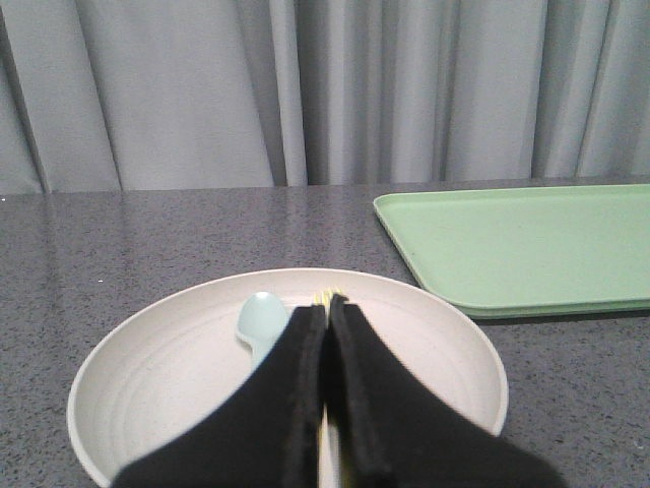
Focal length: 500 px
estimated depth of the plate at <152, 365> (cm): 27
